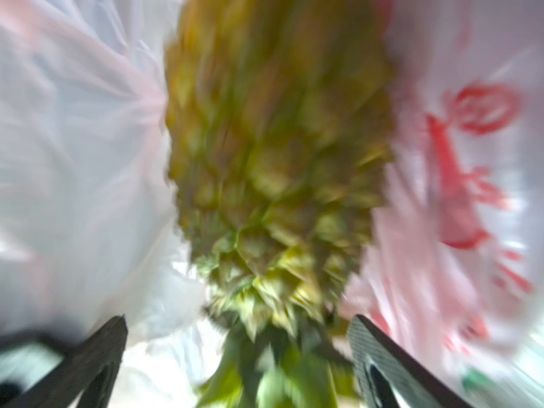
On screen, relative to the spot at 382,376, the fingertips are higher.
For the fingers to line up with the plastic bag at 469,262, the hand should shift 104 mm to the right.
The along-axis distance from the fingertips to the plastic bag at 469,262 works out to 20 mm.
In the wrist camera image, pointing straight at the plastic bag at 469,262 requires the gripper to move up.
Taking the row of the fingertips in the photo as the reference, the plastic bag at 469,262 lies above it.
